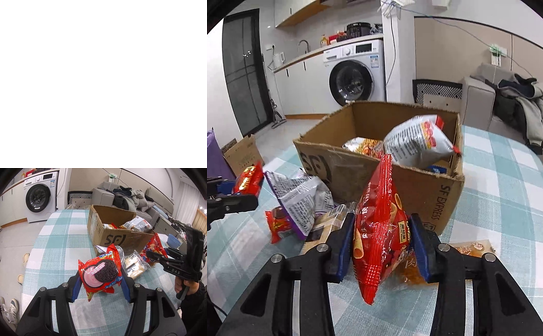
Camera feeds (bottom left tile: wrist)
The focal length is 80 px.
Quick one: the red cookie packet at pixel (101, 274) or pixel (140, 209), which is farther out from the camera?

pixel (140, 209)

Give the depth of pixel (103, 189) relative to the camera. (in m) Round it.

1.56

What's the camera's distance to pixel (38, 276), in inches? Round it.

7

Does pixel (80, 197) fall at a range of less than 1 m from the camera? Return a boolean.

false

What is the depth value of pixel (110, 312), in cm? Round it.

16

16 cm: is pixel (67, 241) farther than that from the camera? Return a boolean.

true

